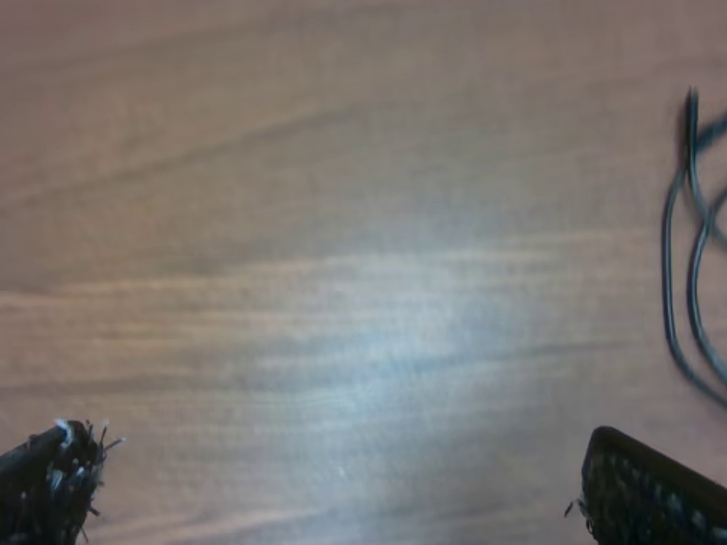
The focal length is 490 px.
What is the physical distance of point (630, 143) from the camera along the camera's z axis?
34.1cm

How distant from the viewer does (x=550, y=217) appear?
1.101 feet

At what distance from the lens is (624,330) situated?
0.312 meters

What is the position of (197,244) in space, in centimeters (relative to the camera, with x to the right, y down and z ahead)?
(-12.4, -2.1, 36.3)

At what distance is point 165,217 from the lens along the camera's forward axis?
0.372 metres

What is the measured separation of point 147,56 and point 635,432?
46.2 centimetres

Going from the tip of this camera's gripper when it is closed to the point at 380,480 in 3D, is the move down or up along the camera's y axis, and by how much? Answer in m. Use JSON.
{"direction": "down", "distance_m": 0.096}

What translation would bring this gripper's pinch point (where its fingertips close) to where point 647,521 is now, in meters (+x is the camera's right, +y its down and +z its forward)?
(0.048, 0.005, -0.017)

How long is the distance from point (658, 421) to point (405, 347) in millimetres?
156

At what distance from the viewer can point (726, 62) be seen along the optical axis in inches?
13.70

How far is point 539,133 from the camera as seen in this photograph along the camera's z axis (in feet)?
1.152

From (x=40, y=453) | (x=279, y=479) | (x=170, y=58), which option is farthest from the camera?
(x=170, y=58)

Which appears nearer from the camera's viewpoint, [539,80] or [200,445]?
[200,445]

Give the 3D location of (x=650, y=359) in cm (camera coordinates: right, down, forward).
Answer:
(17.6, 5.3, 30.6)

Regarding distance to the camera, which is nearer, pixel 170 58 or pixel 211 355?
pixel 211 355

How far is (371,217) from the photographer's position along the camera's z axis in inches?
13.83

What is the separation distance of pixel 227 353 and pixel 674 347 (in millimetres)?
286

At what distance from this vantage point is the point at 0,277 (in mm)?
377

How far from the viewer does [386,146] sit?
36.4cm

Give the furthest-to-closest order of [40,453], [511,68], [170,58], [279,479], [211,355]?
1. [170,58]
2. [511,68]
3. [211,355]
4. [279,479]
5. [40,453]

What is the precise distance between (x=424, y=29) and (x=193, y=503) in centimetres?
38.3

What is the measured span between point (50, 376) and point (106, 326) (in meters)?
0.055

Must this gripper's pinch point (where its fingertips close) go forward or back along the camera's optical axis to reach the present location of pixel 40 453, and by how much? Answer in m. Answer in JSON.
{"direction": "back", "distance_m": 0.017}

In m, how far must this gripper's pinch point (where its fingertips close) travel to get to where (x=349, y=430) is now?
0.232

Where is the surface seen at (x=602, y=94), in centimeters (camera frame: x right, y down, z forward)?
(16.9, -12.7, 35.3)

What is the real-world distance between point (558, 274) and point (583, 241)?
2.9cm

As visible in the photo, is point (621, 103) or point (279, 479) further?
point (621, 103)
